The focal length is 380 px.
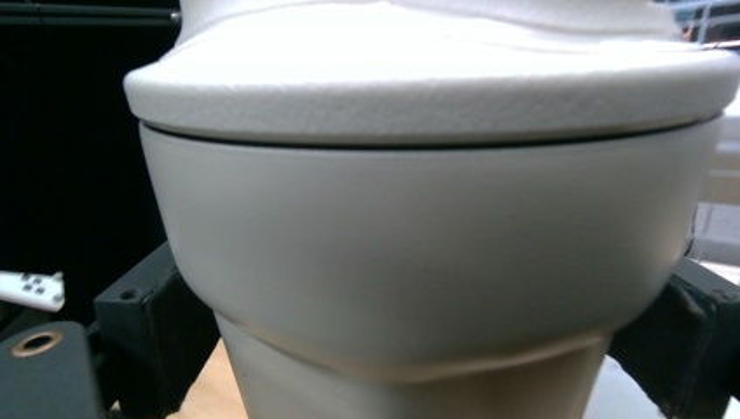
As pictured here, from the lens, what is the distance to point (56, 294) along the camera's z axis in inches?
10.26

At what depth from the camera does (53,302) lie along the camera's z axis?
10.01 inches
